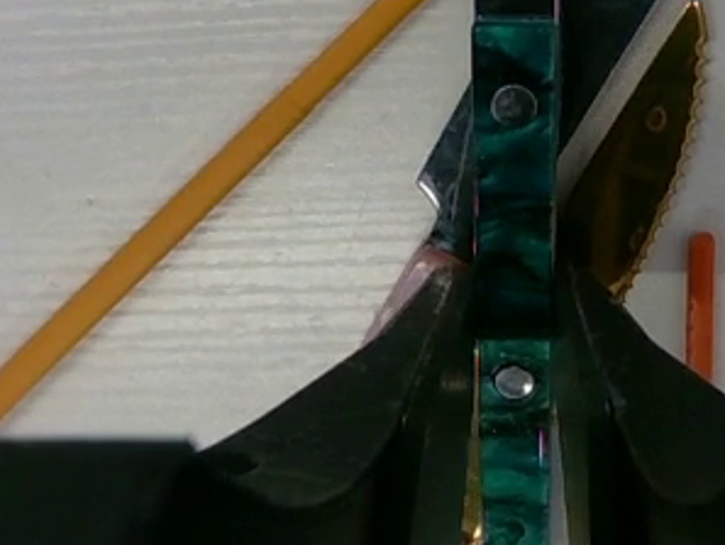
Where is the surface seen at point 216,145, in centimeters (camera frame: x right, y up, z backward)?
(-2.3, 2.0, -15.7)

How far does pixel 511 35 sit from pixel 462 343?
0.042m

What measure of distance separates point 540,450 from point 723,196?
4.8 centimetres

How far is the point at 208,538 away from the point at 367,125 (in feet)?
0.378

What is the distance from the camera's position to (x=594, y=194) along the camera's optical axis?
0.469 ft

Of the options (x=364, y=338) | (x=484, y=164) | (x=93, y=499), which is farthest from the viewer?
(x=364, y=338)

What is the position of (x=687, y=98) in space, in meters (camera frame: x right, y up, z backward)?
(0.047, 0.025, -0.134)

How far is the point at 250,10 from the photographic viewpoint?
0.145 metres

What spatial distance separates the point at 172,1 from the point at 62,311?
0.062 m

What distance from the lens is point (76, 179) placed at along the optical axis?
6.54 inches

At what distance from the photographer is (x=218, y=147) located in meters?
0.157

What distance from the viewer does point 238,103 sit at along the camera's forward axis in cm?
15.2

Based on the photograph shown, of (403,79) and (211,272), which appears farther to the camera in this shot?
(211,272)

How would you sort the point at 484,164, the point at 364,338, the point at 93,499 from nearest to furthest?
the point at 93,499 < the point at 484,164 < the point at 364,338

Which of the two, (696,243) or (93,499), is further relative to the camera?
(696,243)

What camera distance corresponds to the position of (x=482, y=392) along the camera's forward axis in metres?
0.144

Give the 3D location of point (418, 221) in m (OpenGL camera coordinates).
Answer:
(0.009, 0.008, -0.155)

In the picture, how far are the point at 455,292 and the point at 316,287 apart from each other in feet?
0.139

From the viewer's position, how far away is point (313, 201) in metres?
0.158

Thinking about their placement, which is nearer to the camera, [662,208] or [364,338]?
[662,208]

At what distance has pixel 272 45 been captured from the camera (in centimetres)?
14.7

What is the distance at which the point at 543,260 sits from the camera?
13.6 centimetres

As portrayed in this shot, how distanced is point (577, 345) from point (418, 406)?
0.025 m
